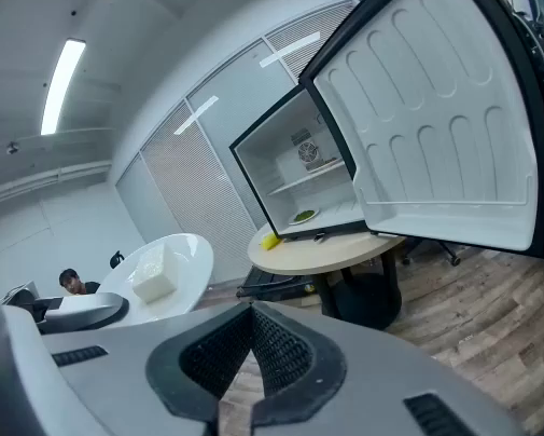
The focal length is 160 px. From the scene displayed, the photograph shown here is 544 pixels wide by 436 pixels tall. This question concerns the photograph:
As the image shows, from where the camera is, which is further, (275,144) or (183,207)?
(183,207)

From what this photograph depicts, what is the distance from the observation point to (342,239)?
0.518 meters

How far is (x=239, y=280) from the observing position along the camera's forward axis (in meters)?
2.145

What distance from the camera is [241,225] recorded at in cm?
189.2

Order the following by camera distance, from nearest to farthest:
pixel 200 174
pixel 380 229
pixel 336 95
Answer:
pixel 336 95, pixel 380 229, pixel 200 174

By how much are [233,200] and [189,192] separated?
64.6 cm

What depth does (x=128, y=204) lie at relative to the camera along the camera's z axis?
2312 mm

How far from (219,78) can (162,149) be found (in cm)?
116.9

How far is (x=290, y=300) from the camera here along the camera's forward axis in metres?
1.293

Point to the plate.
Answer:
(162, 271)

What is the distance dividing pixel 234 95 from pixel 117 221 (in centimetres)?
285.3

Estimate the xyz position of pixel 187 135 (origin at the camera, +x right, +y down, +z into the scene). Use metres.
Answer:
(-0.983, -1.007, 1.678)

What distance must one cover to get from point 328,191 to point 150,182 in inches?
98.17

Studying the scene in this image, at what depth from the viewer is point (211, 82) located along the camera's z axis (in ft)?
4.682

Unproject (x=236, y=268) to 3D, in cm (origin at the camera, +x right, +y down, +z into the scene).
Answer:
(-48.1, 69.1, 212.8)

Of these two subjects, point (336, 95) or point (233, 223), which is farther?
point (233, 223)

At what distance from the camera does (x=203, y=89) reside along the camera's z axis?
4.806ft

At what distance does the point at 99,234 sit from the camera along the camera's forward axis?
1.863 metres
